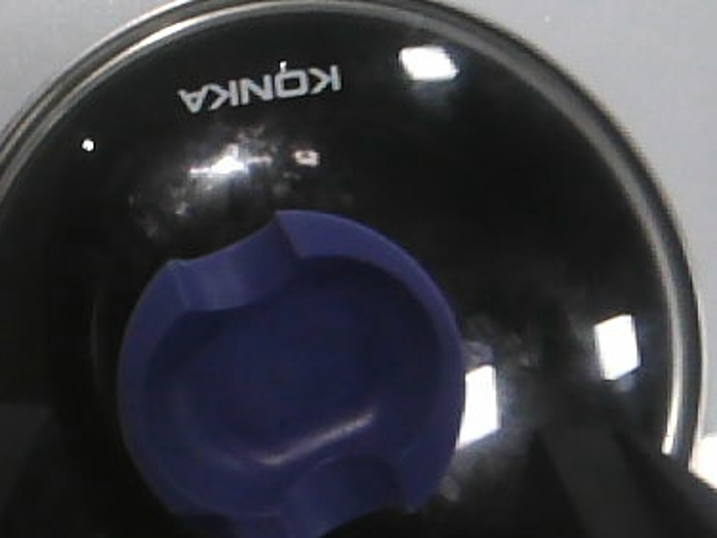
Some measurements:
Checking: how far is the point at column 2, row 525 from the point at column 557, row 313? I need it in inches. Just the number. 5.2
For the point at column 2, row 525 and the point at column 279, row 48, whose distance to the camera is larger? point at column 279, row 48
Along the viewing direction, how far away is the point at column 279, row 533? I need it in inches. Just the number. 6.2
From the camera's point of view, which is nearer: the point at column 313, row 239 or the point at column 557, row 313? point at column 313, row 239
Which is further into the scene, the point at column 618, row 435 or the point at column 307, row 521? point at column 307, row 521
